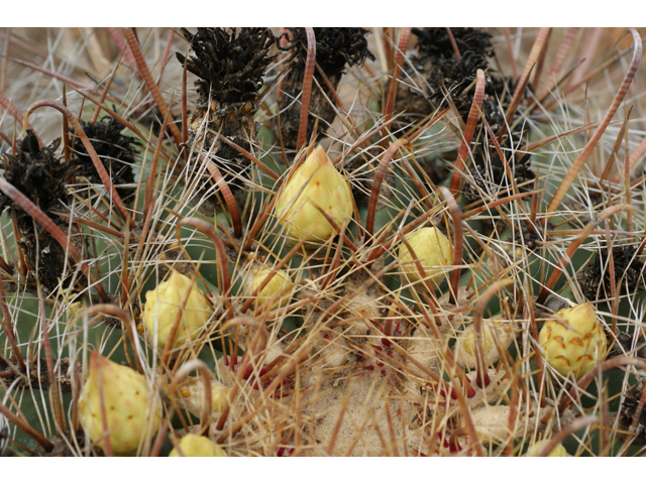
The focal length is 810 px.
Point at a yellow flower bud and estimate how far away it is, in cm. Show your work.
Pixel: (117, 405)
Opposite edges: (94, 353), (136, 449)
Size in pixels = √((136 - 94)² + (449 - 353)²) = 105 px
Physical size ≈ 2.6 cm
Depth = focal length × physical size / size in pixels = 810 × 2.6 / 105 = 20.1 cm
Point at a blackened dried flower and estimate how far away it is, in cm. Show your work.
Pixel: (226, 91)
Opposite edges: (206, 208), (230, 30)
Size in pixels = √((230 - 206)² + (208 - 30)²) = 180 px
Physical size ≈ 5.4 cm
Depth = focal length × physical size / size in pixels = 810 × 5.4 / 180 = 24.3 cm
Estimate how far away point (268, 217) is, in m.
0.24
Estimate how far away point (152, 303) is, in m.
0.22
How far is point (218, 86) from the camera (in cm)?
24.4
